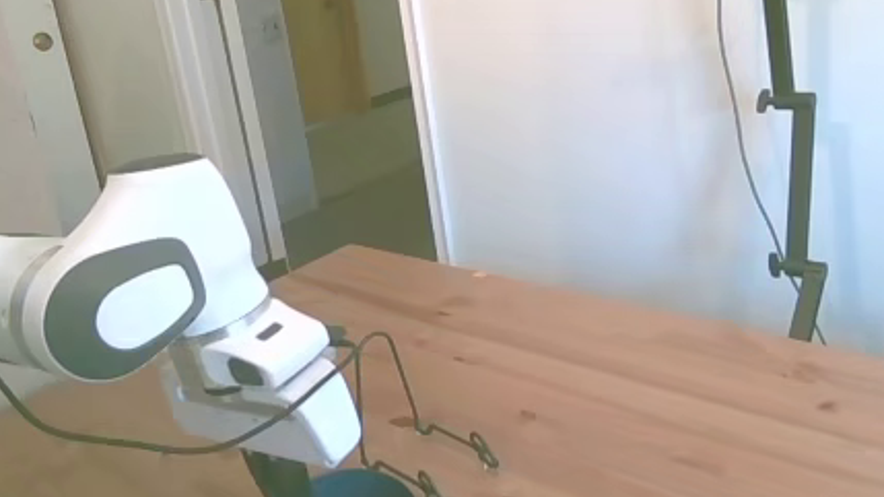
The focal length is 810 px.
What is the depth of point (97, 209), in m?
0.571
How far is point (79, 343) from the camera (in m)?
0.514
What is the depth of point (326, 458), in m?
0.610
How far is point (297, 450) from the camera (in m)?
0.627
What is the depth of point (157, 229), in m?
0.569
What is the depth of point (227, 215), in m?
0.612
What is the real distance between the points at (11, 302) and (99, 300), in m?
0.076
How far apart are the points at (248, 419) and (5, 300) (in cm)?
20.6
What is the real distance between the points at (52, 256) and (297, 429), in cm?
21.8
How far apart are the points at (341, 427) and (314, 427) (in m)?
0.024
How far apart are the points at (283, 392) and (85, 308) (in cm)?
15.5
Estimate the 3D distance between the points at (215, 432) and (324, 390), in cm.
14.4
